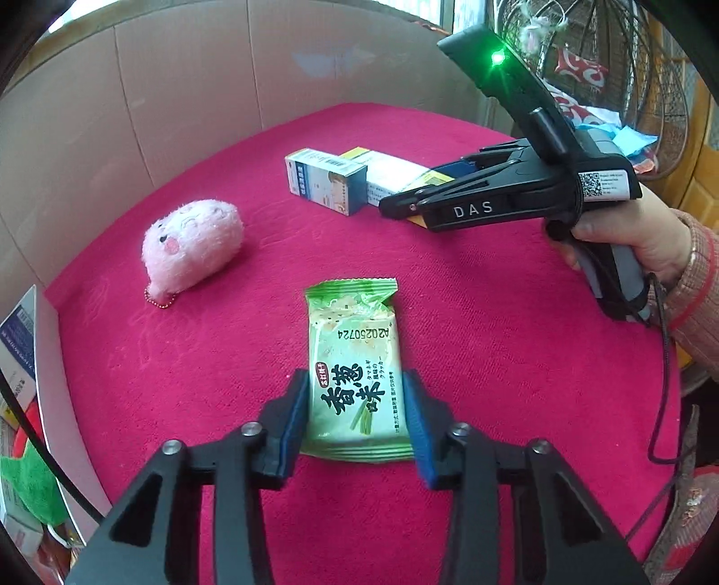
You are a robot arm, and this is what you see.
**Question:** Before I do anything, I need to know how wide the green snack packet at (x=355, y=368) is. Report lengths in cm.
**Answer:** approximately 3.9 centimeters

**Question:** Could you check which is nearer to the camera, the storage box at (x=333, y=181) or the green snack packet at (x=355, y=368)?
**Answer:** the green snack packet

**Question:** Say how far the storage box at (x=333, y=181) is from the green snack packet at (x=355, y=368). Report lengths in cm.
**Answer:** approximately 15.0 centimeters

